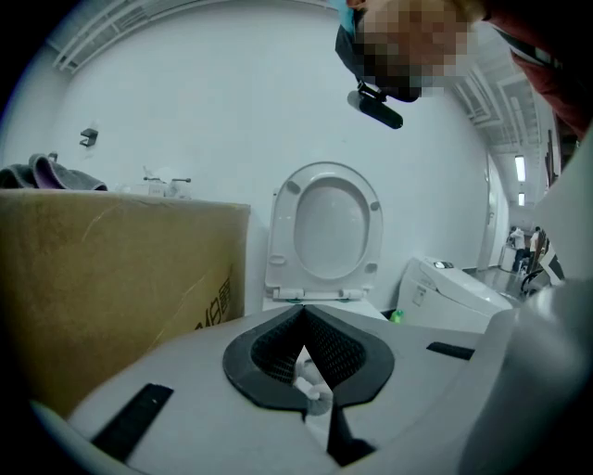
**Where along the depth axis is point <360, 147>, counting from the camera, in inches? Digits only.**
24.0

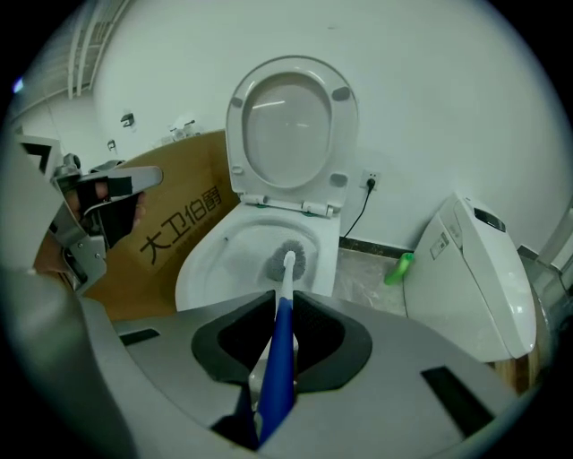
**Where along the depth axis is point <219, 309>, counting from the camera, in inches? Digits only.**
2.7

